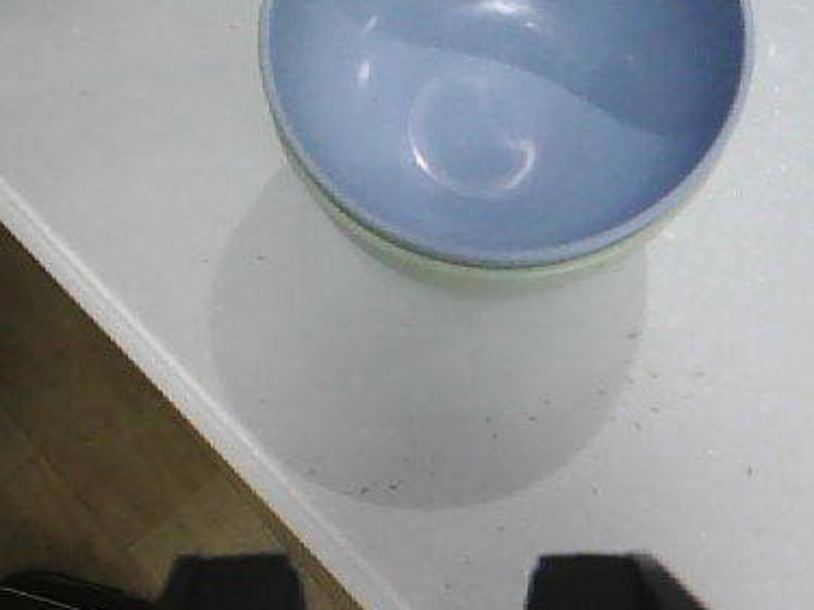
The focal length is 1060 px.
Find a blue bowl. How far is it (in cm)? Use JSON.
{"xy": [502, 37], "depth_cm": 35.8}
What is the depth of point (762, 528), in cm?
31.0
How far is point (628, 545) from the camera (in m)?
0.311
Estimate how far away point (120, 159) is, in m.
0.368
